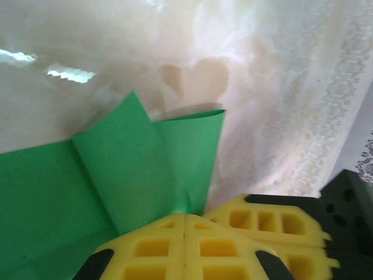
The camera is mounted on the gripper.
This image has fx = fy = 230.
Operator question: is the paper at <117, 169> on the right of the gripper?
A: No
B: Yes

A

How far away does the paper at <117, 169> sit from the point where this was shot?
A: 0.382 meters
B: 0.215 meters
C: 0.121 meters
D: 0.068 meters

D

